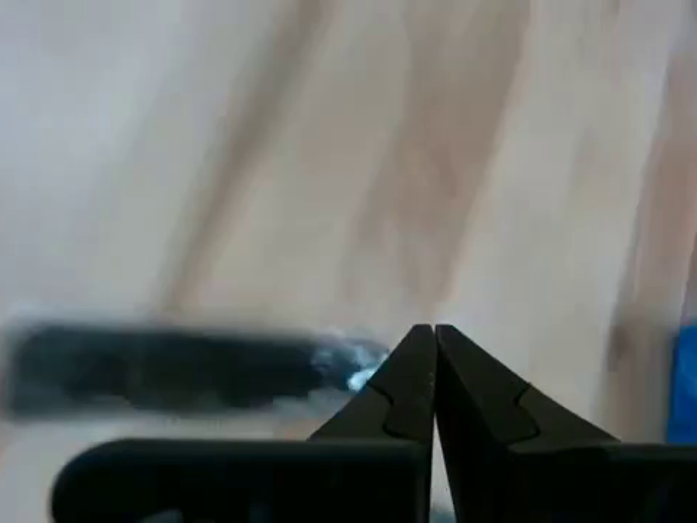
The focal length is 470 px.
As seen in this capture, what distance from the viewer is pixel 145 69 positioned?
169 mm

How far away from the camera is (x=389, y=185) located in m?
0.19

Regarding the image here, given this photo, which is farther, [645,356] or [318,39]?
[645,356]

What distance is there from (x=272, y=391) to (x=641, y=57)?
254mm

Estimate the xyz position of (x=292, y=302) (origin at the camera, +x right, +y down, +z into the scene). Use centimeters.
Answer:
(-2.0, 1.5, 17.2)

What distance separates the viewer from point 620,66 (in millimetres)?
237

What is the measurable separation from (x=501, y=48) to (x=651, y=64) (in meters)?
0.10

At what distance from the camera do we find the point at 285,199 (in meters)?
0.18

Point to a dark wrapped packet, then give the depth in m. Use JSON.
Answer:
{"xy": [159, 369], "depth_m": 0.157}

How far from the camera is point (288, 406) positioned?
16.7 centimetres

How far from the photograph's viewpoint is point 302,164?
0.592 feet

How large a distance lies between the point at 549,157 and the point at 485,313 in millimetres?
83

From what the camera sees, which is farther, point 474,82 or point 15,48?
point 474,82

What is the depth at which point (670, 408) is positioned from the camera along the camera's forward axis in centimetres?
21.4

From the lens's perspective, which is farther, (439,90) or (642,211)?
(642,211)

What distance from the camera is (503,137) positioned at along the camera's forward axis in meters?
0.21

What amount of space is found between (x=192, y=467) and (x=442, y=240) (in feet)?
0.55

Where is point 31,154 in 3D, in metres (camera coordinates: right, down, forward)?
(-0.099, -0.033, 0.156)
